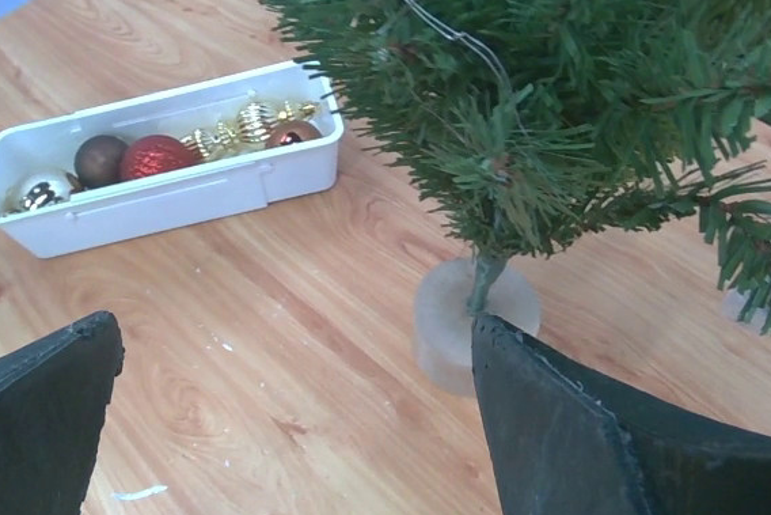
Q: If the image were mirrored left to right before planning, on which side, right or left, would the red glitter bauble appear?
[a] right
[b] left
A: [a]
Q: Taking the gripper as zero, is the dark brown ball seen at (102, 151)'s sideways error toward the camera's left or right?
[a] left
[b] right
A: [a]
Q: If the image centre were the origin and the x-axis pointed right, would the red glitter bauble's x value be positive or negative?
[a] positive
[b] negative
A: [b]
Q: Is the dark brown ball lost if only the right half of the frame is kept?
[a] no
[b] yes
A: [b]
